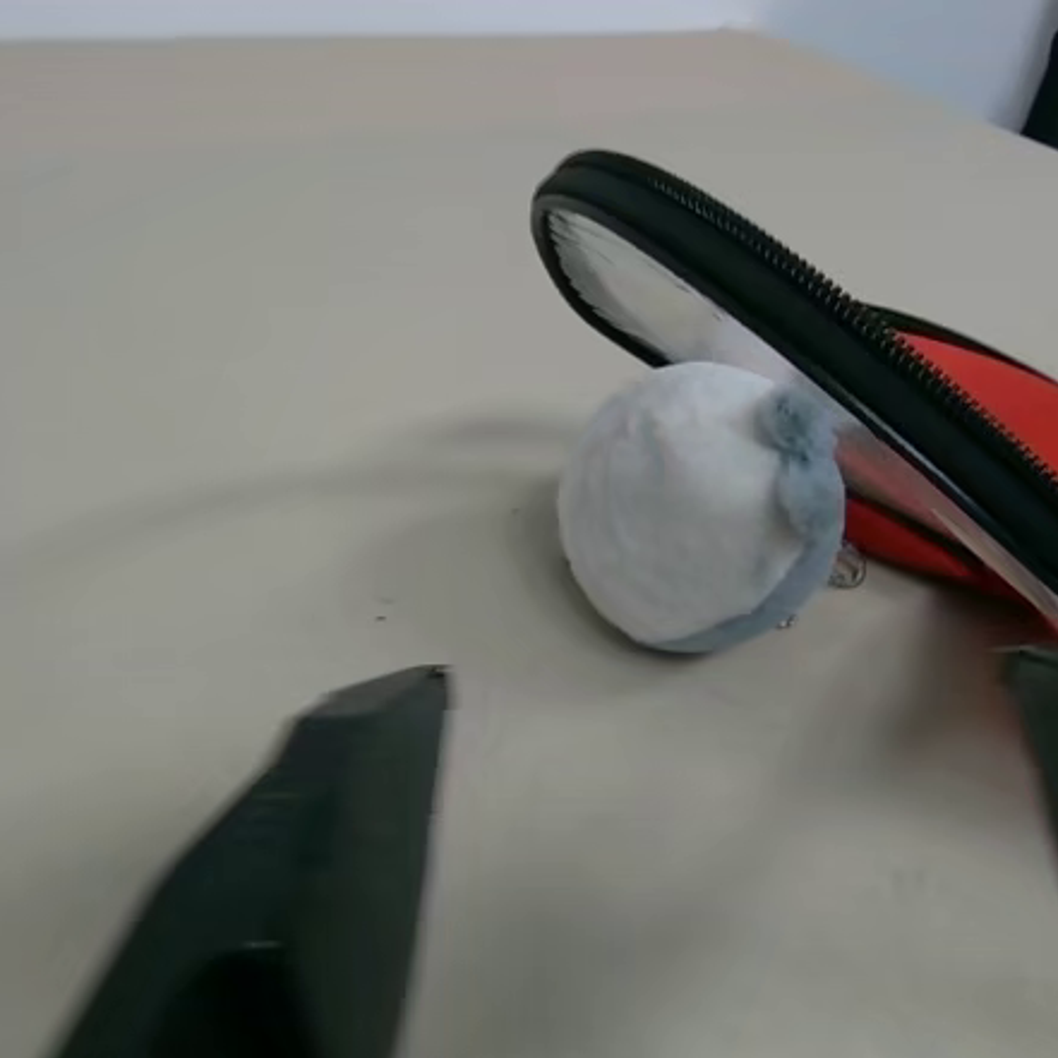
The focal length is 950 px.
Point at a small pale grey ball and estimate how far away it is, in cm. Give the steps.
Location: (699, 502)
Endpoints: (700, 361), (700, 653)
Span in pixels = 653 - 361 = 292 px
Actual span ≈ 6.5 cm
Depth = focal length * actual span / span in pixels = 950 * 6.5 / 292 = 21.1 cm
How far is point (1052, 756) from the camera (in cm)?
9.8
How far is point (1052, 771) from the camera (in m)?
0.098
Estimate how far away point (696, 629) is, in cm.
21.1
